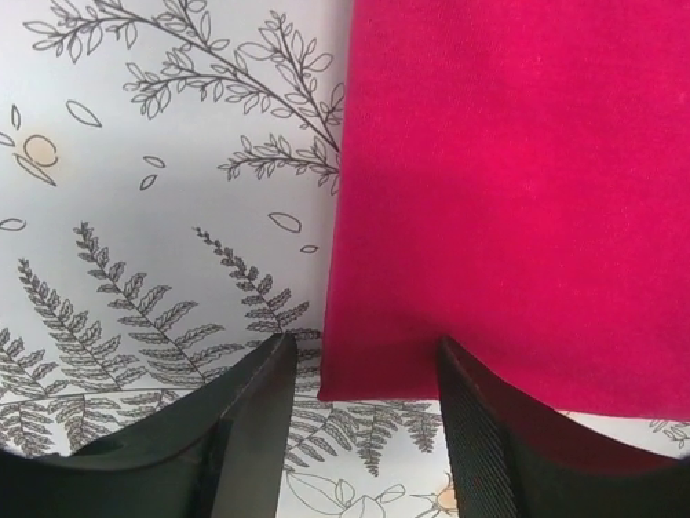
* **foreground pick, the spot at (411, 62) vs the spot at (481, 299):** The spot at (411, 62)
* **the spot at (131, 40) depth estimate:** 119mm
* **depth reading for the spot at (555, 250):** 132mm
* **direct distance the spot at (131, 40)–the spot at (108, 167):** 29mm
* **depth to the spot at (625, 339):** 142mm
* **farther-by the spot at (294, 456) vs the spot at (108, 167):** 38mm
